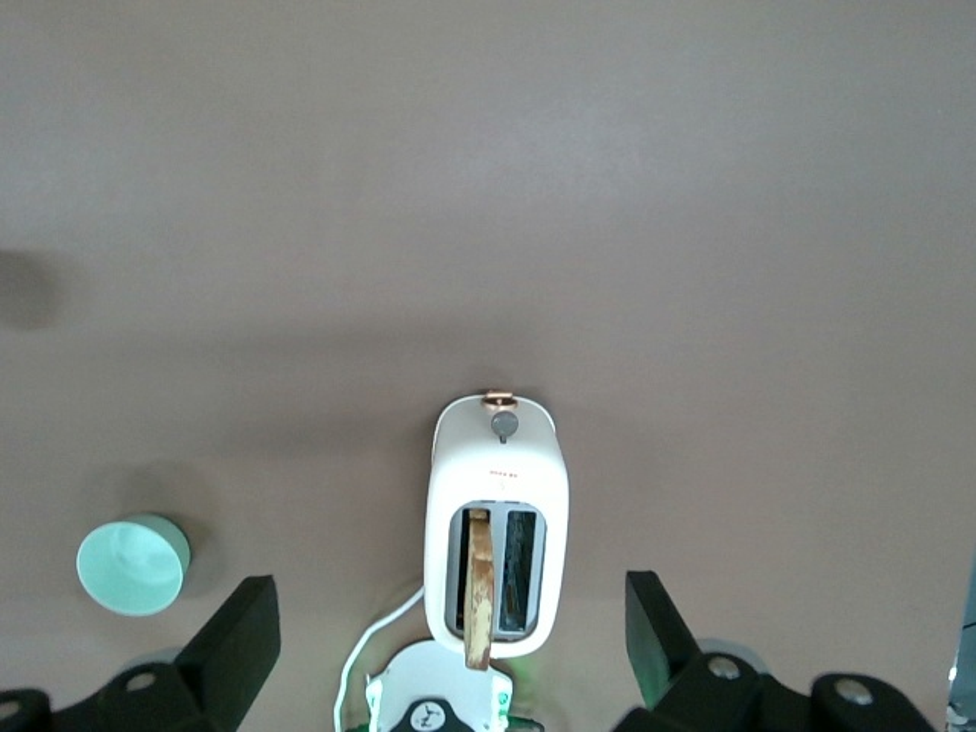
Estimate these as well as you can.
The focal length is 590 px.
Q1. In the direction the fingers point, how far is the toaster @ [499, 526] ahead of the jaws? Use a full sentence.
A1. The approach-axis offset between the TCP and the toaster @ [499, 526] is 0.361 meters.

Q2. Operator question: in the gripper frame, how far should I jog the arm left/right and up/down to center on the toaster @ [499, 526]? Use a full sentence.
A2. In the gripper's frame, pointing the fingers straight at the toaster @ [499, 526] calls for a shift of 0.021 meters to the right and 0.127 meters down.

